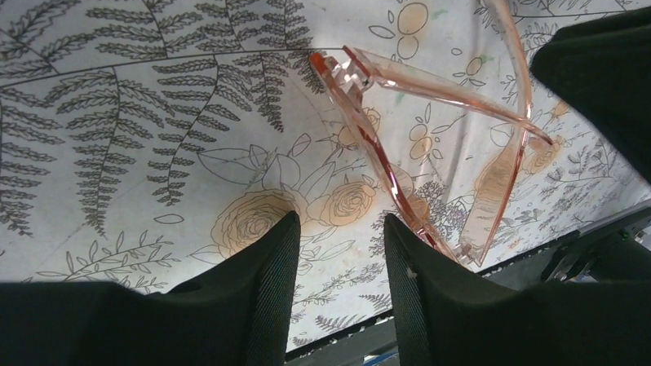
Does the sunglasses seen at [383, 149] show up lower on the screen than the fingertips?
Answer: no
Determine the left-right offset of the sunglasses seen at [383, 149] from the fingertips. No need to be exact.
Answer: right 18 mm
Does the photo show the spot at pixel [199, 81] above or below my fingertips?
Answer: above
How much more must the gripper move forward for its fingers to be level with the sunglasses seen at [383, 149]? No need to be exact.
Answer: approx. 23 mm
